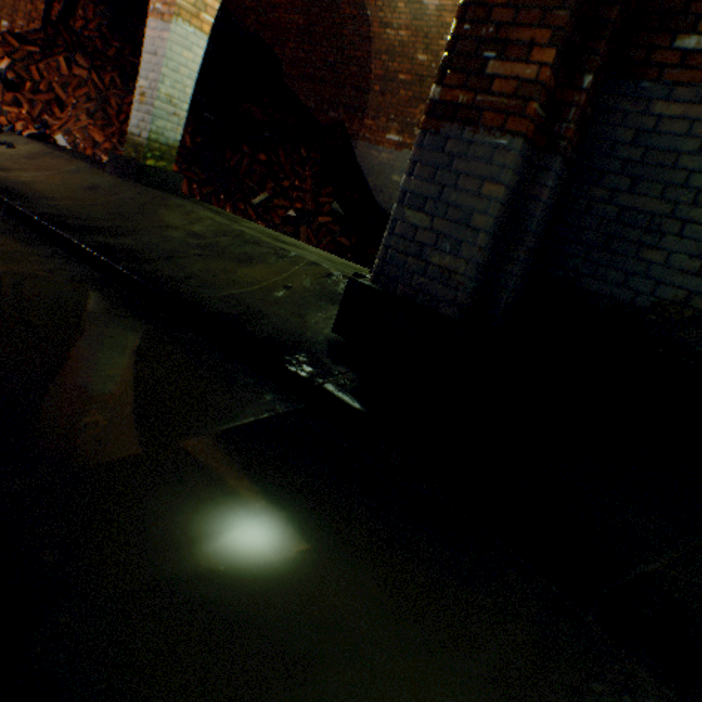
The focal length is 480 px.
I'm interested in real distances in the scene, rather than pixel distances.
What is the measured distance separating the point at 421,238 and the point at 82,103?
8.02 m

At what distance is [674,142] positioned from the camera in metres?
2.60

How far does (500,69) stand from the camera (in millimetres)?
2518

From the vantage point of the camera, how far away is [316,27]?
30.0 ft

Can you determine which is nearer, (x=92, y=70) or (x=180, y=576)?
(x=180, y=576)

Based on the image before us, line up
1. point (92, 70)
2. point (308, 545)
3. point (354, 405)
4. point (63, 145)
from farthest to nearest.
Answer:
1. point (92, 70)
2. point (63, 145)
3. point (354, 405)
4. point (308, 545)

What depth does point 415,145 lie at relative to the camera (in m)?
2.85

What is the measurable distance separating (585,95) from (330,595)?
2.82 metres

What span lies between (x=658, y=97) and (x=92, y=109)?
8455mm

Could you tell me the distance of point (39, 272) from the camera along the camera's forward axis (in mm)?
3111

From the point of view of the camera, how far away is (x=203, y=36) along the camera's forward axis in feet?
17.5

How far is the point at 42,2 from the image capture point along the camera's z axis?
8022mm

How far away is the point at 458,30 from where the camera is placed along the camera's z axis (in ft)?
8.62

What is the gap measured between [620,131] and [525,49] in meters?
0.84

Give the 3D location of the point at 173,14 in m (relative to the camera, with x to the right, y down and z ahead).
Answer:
(-1.96, -3.73, 4.99)

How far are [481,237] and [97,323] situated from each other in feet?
7.19

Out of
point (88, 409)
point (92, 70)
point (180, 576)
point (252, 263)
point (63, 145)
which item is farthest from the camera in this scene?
point (92, 70)

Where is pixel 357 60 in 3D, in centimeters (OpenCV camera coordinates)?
(14, -586, 902)

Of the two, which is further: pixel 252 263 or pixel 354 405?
pixel 252 263

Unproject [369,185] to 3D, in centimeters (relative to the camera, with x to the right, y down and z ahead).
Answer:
(40, -345, 951)

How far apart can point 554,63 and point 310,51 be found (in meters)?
8.90

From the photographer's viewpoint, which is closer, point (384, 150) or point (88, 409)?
point (88, 409)

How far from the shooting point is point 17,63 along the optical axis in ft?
25.3
